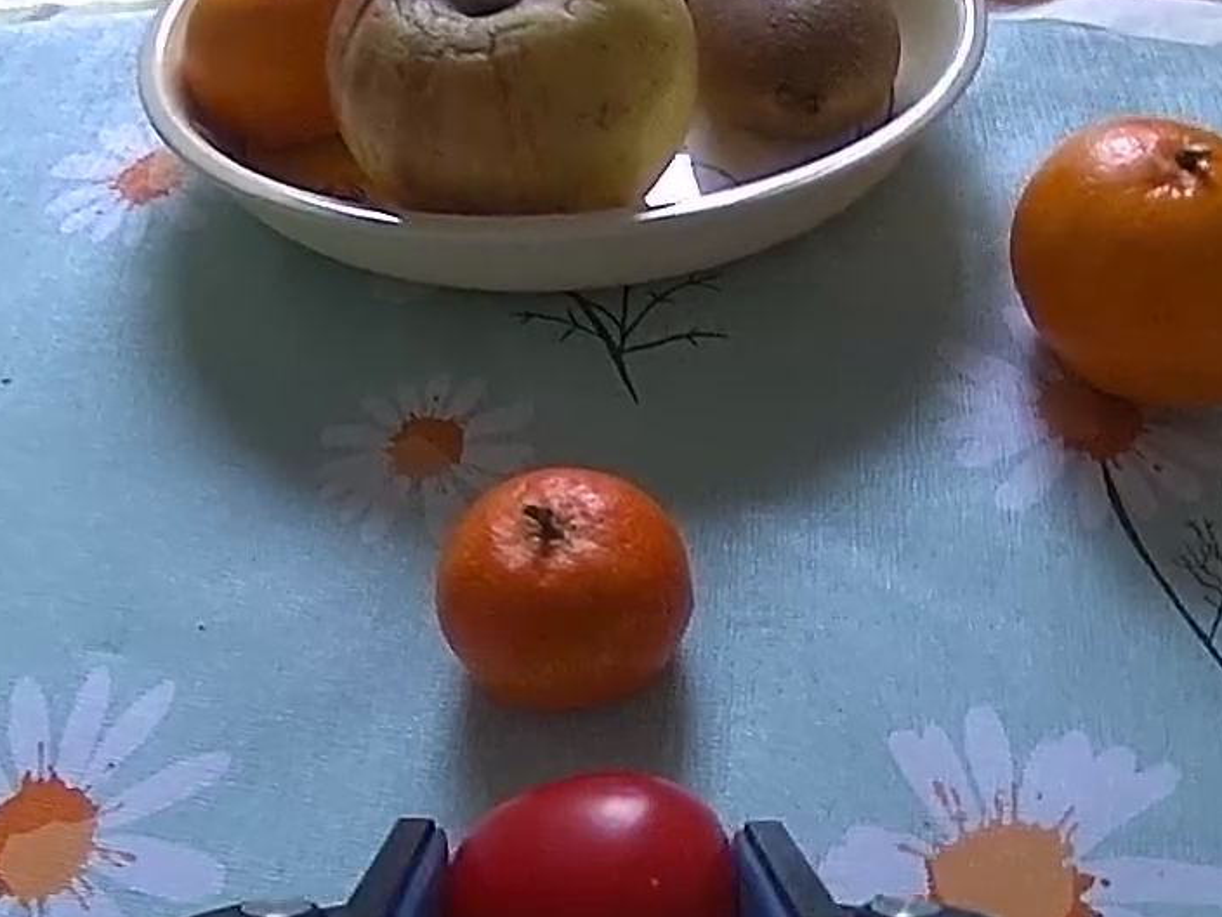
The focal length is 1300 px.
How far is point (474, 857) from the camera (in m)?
0.13
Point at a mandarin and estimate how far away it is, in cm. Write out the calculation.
Pixel: (561, 586)
Edge pixels: (434, 589), (691, 589)
Span in the image = 691 - 434 = 257 px
Physical span: about 3.9 cm
Distance from the camera = focal length * physical span / span in the image = 1300 * 3.9 / 257 = 19.7 cm
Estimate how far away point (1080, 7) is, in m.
0.67
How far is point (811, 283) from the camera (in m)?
0.27
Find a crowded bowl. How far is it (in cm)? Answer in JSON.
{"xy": [948, 52], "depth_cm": 26.6}
